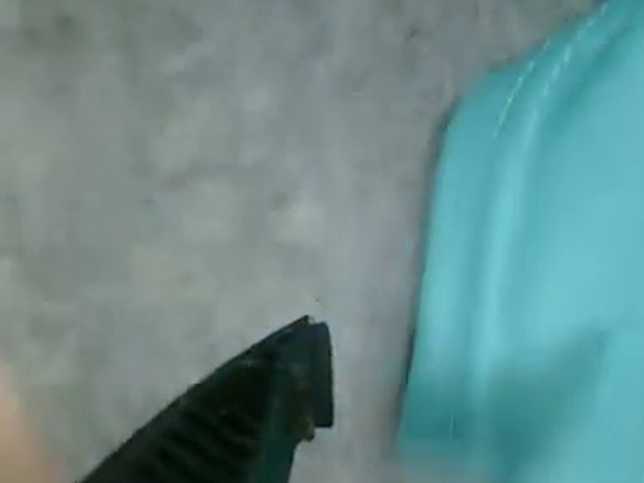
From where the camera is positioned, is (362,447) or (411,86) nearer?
(411,86)

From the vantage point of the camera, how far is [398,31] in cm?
13.0

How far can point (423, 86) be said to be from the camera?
5.27 inches

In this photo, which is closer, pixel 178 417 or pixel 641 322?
pixel 178 417

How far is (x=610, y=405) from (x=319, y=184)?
7.3cm

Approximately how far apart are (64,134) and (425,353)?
8.0 cm

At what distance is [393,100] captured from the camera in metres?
0.14

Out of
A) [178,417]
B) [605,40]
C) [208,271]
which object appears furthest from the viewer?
[208,271]

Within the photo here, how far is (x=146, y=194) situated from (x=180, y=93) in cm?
2.1

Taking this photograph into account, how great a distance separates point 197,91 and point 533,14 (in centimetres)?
5.9

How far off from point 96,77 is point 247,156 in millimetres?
29

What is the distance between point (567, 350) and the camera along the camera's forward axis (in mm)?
150

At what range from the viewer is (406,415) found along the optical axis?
0.16 m

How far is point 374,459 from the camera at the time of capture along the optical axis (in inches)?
6.80

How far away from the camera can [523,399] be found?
15.6 centimetres

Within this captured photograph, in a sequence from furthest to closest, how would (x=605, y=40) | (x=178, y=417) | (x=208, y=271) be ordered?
(x=208, y=271) > (x=605, y=40) > (x=178, y=417)

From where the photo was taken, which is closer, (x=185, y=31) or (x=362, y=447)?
(x=185, y=31)

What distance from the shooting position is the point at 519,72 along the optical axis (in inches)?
5.16

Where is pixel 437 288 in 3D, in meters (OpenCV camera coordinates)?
(0.022, 0.009, 0.149)

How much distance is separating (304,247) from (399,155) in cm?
2.6

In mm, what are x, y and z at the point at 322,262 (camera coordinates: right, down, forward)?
(0, 4, 151)

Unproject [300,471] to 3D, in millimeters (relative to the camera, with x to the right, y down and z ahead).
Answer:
(-5, 52, 175)

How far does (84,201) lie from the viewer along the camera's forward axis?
148mm
